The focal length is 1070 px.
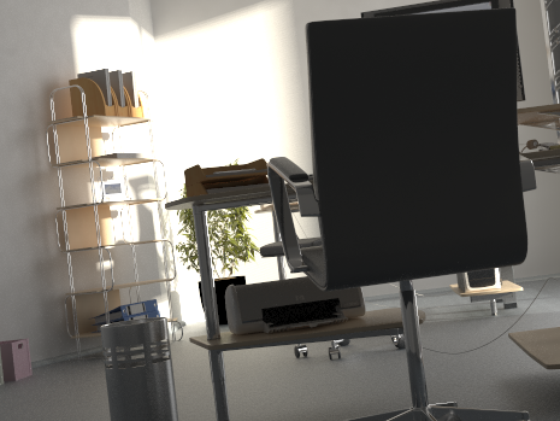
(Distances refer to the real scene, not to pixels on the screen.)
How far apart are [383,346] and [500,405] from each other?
1845 mm

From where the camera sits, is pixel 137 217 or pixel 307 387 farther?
pixel 137 217

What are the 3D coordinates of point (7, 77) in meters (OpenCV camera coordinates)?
(-1.55, -0.76, 6.29)

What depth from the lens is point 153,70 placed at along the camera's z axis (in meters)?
7.90

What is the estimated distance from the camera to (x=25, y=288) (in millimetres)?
6238

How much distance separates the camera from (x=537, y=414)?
2974mm

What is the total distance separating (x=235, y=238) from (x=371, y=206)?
520cm

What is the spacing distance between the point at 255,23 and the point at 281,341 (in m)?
4.97

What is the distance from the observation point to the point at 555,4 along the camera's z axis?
370cm

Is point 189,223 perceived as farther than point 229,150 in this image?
No

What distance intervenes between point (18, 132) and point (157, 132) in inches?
62.4

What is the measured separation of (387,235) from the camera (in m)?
2.42

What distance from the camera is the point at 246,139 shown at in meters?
8.02

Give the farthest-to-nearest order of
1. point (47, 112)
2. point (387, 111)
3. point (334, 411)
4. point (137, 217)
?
point (137, 217)
point (47, 112)
point (334, 411)
point (387, 111)

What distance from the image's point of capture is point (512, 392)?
337 centimetres

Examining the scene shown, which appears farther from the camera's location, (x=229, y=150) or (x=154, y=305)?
(x=229, y=150)

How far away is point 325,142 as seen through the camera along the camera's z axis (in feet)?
7.81

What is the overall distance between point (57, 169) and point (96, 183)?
35 centimetres

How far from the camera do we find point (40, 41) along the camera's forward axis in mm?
6541

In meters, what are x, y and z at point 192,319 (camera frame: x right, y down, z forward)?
(-0.64, 0.80, 8.03)

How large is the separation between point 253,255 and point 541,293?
2.04 metres

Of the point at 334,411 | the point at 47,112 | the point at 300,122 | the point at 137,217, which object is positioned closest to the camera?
the point at 334,411

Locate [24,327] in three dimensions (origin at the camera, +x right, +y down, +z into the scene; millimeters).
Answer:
(-1421, 653, 6197)
